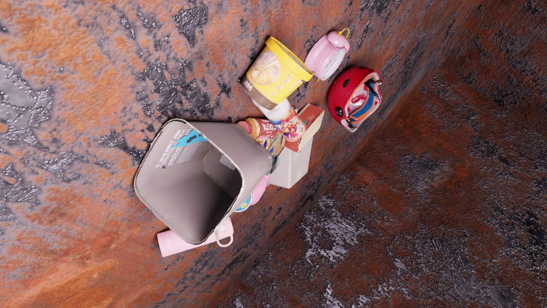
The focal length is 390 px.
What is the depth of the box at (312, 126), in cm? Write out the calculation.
Opposite edges: (317, 106), (291, 150)
Actual size across the line of sight ≈ 16.2 cm
Apparent size = √((317 − 291)² + (150 − 106)²) = 51 px
Depth = focal length × actual size / apparent size = 390 × 16.2 / 51 = 123.9 cm
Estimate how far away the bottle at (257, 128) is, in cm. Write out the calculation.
Opposite edges: (236, 123), (278, 134)
Actual size across the line of sight ≈ 11.1 cm
Apparent size = √((278 − 236)² + (134 − 123)²) = 43 px
Depth = focal length × actual size / apparent size = 390 × 11.1 / 43 = 100.7 cm
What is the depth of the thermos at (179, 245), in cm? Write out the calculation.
Opposite edges: (159, 246), (233, 229)
Actual size across the line of sight ≈ 20.8 cm
Apparent size = √((233 − 159)² + (246 − 229)²) = 76 px
Depth = focal length × actual size / apparent size = 390 × 20.8 / 76 = 106.7 cm
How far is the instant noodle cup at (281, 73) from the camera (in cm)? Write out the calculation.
Opposite edges: (293, 53), (253, 99)
Actual size across the line of sight ≈ 12.9 cm
Apparent size = √((293 − 253)² + (99 − 53)²) = 61 px
Depth = focal length × actual size / apparent size = 390 × 12.9 / 61 = 82.5 cm
